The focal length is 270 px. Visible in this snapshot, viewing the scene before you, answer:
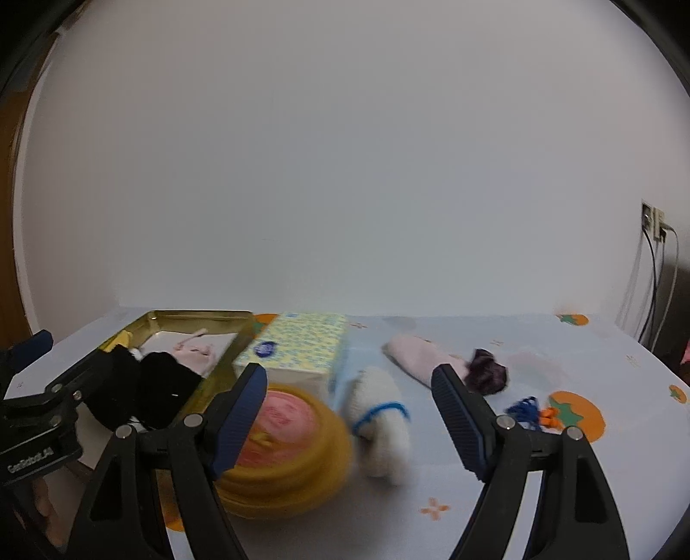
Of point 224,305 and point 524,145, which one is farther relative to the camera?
point 224,305

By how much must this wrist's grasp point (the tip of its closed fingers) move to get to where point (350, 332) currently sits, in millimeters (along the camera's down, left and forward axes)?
(20, -3, 278)

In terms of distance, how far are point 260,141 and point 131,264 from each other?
405 mm

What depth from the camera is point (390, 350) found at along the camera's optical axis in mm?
330

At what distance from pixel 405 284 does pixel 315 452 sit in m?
0.345

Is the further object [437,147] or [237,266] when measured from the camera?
[237,266]

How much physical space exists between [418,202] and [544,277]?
0.293 metres

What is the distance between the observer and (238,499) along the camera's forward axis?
0.109m

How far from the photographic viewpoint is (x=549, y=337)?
0.354 meters

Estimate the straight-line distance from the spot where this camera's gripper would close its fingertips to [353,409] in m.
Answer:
0.085

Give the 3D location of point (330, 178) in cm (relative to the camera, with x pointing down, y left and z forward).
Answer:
(-18.2, 2.8, 38.8)

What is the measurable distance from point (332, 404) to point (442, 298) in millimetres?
285

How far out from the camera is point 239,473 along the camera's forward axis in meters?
0.114

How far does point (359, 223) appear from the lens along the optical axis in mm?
411

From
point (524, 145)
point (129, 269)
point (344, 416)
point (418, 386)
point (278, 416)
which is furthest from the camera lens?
point (129, 269)

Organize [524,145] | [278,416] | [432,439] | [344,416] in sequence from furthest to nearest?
1. [524,145]
2. [344,416]
3. [432,439]
4. [278,416]

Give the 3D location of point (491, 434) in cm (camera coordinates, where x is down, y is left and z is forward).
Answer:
(4.2, -4.3, 6.5)

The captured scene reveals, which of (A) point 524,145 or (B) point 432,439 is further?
(A) point 524,145

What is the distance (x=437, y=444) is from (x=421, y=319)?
27.4cm

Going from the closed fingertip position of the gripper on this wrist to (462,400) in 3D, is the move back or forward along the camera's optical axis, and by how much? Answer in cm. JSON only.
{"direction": "back", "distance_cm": 4.8}

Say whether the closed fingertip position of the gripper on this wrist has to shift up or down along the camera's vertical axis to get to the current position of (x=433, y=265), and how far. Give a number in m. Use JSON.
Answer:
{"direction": "up", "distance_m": 0.087}

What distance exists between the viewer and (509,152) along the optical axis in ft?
1.130

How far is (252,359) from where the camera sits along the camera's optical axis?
23.6 centimetres

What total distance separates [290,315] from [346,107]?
326 millimetres

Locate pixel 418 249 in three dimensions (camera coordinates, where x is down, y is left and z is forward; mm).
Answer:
(-75, -114, 419)

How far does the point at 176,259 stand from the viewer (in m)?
0.451

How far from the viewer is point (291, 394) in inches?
7.45
